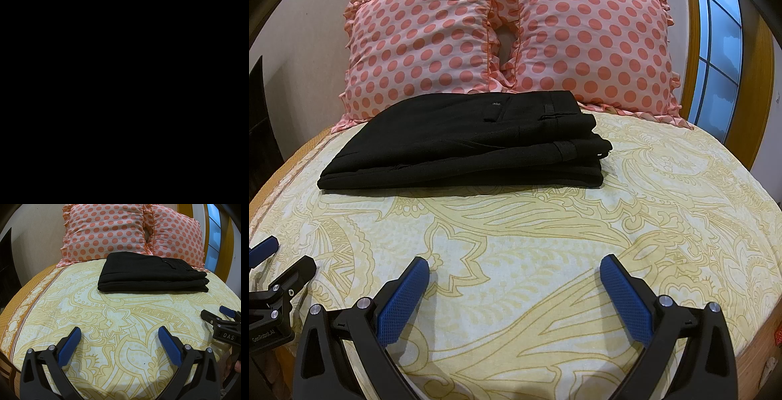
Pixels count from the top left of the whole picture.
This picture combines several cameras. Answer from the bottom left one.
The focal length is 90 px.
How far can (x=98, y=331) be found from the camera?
0.390ft

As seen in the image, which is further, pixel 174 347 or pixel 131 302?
pixel 131 302

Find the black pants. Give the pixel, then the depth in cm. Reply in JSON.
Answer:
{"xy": [150, 275], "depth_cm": 18.3}

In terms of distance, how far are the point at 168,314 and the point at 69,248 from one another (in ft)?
1.643

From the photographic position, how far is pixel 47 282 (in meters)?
0.255

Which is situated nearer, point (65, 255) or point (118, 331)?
point (118, 331)

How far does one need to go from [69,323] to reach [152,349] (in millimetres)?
124

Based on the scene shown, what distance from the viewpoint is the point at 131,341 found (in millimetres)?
108

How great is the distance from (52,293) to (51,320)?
0.102 m

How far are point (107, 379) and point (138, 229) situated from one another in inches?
21.21

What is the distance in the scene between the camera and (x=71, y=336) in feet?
0.287

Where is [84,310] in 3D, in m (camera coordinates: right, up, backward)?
(-0.061, -0.012, -0.149)

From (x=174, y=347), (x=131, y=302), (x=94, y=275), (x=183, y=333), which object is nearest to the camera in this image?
(x=174, y=347)

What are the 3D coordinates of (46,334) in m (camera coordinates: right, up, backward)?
(-0.115, -0.050, -0.106)

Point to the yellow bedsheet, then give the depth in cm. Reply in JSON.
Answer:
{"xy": [120, 312], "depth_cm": 14.5}

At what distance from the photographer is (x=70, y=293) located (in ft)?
0.616

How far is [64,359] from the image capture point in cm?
6.2

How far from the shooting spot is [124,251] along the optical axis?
0.385 metres

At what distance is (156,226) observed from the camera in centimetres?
35.3
